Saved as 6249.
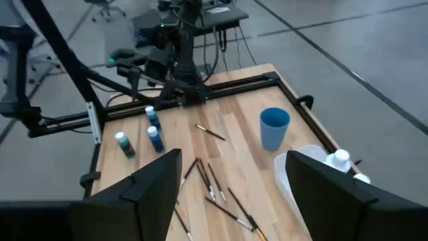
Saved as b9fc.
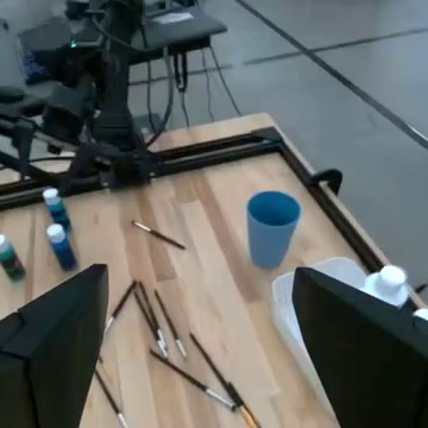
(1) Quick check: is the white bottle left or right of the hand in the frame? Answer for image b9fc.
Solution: right
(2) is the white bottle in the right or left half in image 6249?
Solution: right
